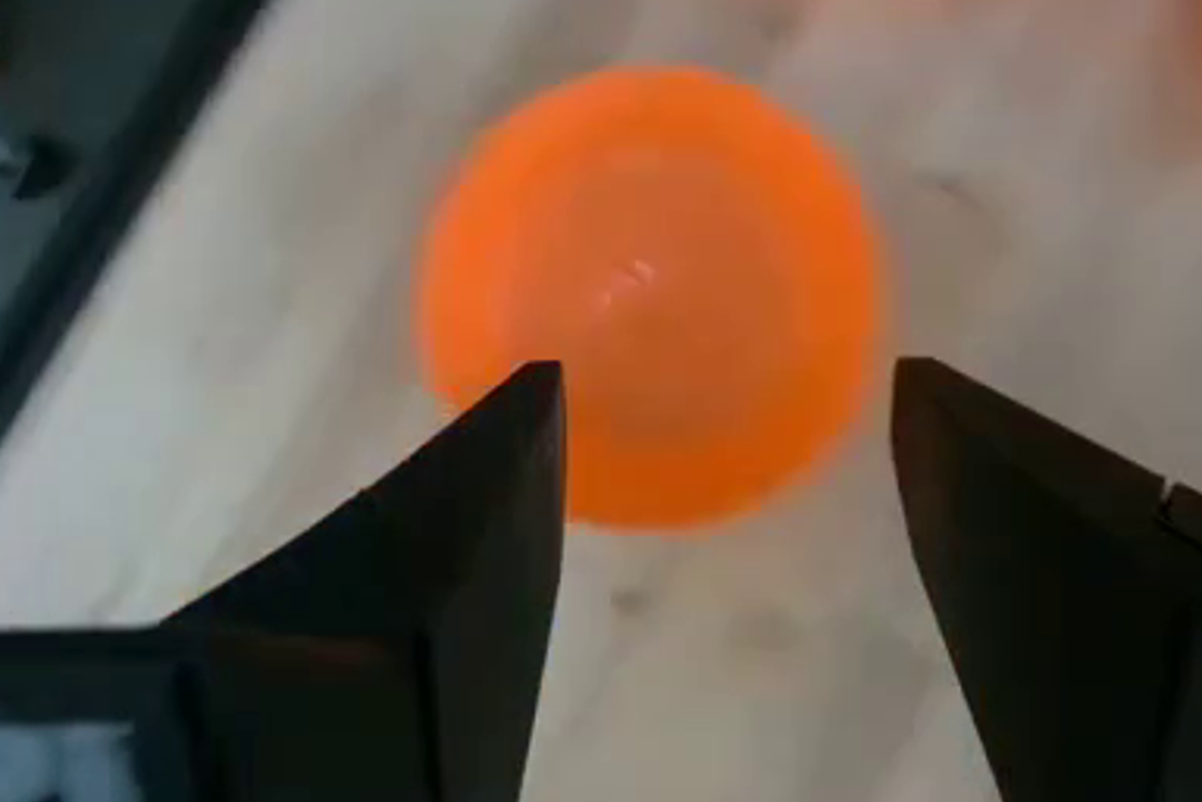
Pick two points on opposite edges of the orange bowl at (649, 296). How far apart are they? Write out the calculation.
True size ≈ 13.6 cm
Opposite edges: (486, 132), (827, 455)
Apparent size = √((827 - 486)² + (455 - 132)²) = 470 px
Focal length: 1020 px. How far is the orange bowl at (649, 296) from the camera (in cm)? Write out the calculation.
Distance from the camera = focal length × true size / apparent size = 1020 × 13.6 / 470 = 29.5 cm
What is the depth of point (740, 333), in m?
0.302
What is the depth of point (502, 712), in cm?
7.8
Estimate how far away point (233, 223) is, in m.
0.302
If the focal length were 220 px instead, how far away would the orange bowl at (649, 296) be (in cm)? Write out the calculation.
Distance from the camera = focal length × true size / apparent size = 220 × 13.6 / 470 = 6.4 cm
